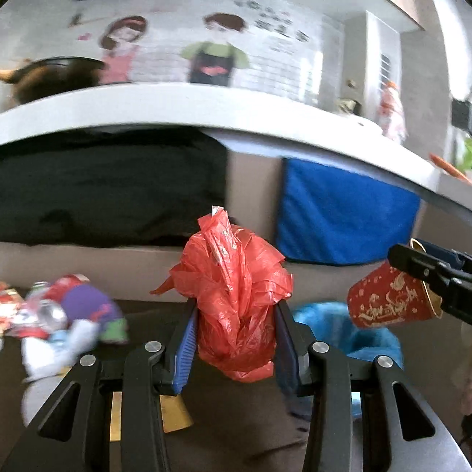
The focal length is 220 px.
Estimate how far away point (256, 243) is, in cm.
13.0
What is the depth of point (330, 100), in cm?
74.7
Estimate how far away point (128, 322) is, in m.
0.310
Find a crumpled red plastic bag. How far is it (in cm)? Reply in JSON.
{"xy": [235, 297], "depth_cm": 10.4}
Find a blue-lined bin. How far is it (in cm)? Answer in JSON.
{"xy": [376, 339], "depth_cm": 34.6}
